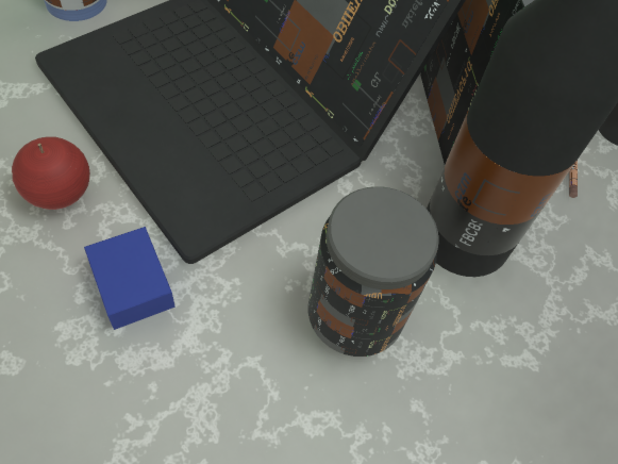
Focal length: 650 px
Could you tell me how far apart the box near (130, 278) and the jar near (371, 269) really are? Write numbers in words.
twenty-one centimetres
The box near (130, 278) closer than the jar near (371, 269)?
no
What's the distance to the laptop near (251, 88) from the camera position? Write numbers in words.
sixty-eight centimetres
